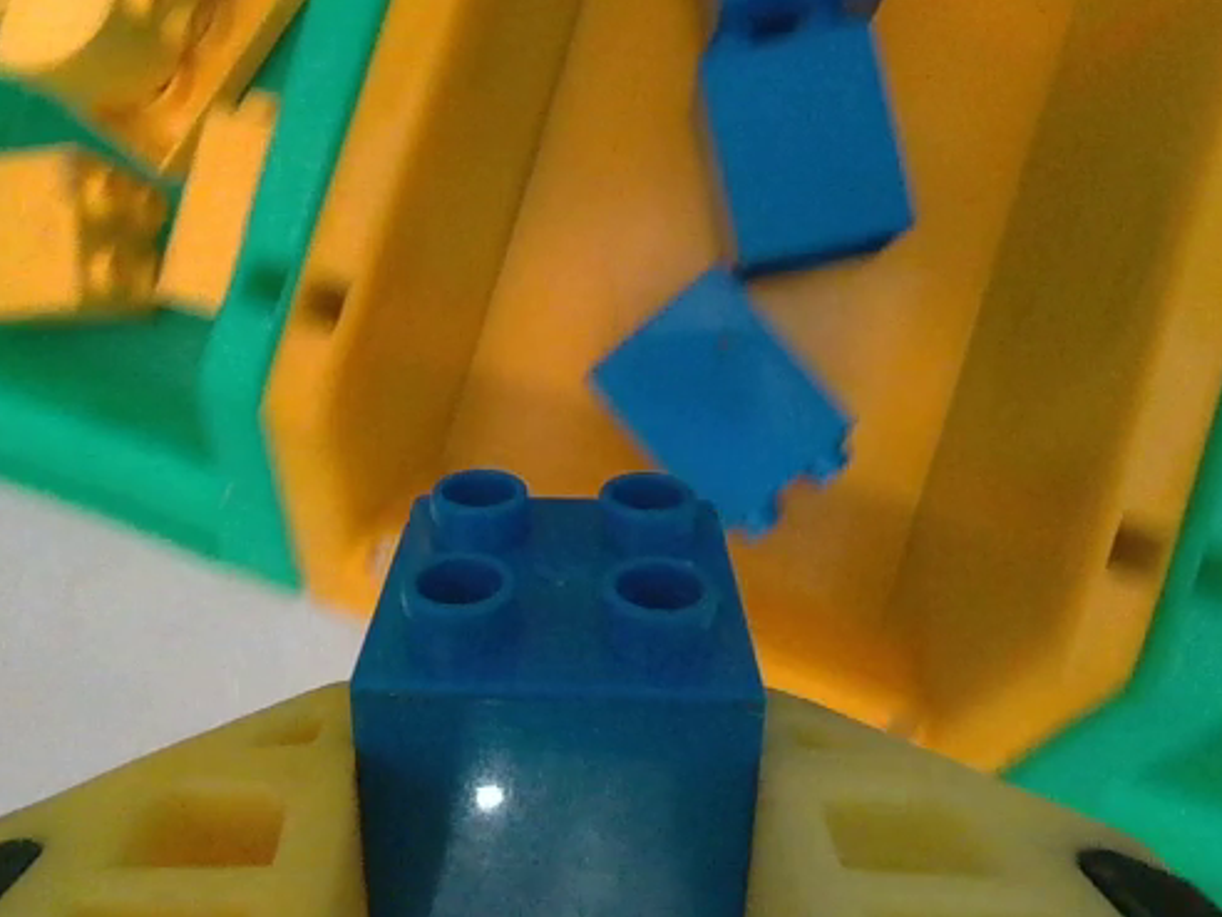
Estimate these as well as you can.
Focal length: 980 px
Prompt: Can the hand, opened 0.52 inches, get around the small blue lego seen at [810, 177]? Answer yes or no.
Response: no

Prompt: Can you tell how far the blue brick seen at [557, 694] is from the camera? In inches, please. A rough figure will do.
Response: 3 inches

Prompt: Range to the small blue lego seen at [810, 177]? In inches, please. A rough figure will do.
Response: 7 inches

Prompt: Quick one: depth of the orange bin? In inches, please. A rough figure will do.
Response: 7 inches

